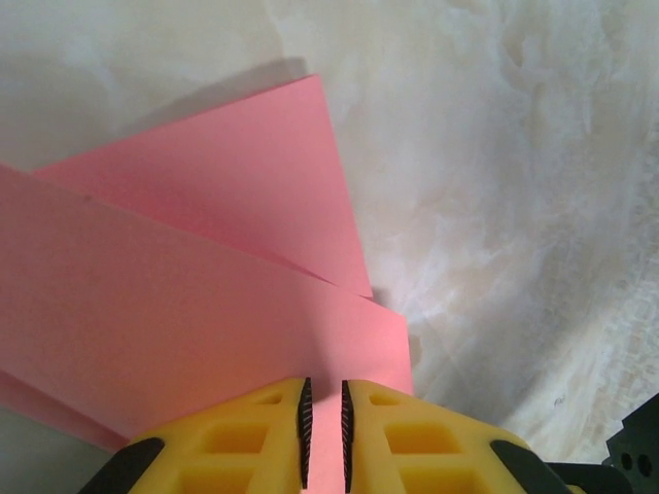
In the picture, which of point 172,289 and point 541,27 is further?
point 541,27

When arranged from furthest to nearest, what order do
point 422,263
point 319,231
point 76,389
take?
point 422,263
point 319,231
point 76,389

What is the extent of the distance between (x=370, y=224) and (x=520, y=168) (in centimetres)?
7.4

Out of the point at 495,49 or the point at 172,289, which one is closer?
the point at 172,289

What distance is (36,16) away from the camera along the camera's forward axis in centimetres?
5.2

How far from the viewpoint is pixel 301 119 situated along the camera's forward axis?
0.08 metres

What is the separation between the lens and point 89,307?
60 mm

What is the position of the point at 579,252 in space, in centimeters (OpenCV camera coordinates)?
(12.4, 0.1, 19.4)

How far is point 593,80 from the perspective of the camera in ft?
0.54

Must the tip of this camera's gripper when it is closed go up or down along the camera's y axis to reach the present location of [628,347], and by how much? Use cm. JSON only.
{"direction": "down", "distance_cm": 3.9}

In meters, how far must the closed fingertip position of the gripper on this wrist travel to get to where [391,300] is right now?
0.03

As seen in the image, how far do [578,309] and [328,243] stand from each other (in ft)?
0.60

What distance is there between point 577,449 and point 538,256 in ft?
0.60

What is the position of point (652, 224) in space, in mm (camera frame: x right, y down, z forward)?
(223, -17, 271)

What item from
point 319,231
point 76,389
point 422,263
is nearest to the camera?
point 76,389

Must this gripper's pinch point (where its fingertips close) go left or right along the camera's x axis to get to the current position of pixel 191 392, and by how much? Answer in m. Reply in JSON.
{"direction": "left", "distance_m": 0.024}

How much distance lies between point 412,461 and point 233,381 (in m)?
0.04

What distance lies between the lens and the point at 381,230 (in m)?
0.10

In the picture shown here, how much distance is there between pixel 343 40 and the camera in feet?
0.27

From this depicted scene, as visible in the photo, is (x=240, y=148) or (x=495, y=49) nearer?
(x=240, y=148)

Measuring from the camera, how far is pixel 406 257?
0.11 m

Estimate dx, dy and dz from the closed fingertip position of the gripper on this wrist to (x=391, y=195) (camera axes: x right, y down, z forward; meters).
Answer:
(0.016, -0.048, 0.007)

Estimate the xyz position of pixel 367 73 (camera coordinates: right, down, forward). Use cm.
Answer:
(1.0, -3.9, 8.8)

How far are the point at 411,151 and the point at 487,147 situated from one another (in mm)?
36

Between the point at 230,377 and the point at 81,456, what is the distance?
27 millimetres

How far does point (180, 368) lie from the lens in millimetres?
71

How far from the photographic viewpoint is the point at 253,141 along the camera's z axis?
73 mm
